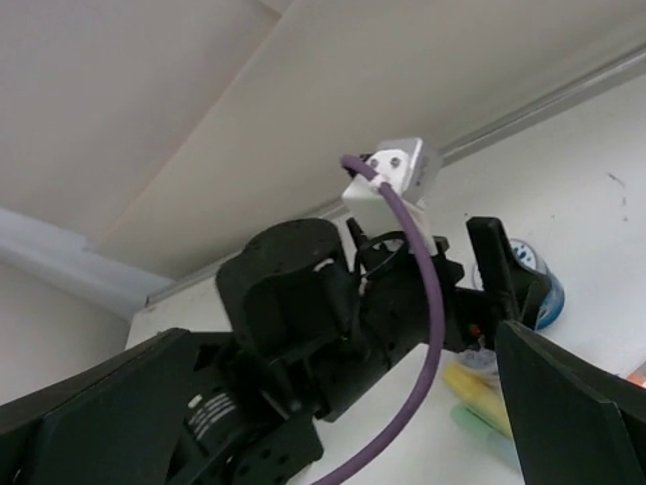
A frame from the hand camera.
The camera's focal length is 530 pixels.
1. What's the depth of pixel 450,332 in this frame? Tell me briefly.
14.1 in, roughly.
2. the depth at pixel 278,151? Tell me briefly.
Estimated at 28.7 in.
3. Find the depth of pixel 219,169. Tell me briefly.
About 30.1 in.
